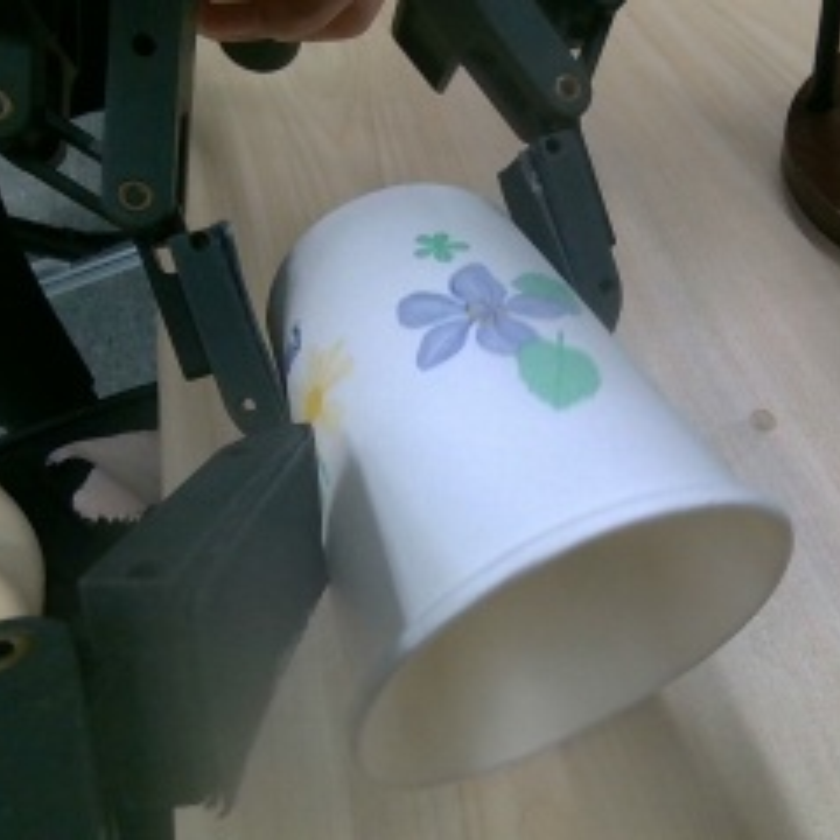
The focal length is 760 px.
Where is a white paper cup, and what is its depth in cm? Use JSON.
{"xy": [558, 551], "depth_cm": 7.7}
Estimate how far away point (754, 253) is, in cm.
21.5
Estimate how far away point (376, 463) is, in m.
0.095
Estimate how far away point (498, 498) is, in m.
0.083
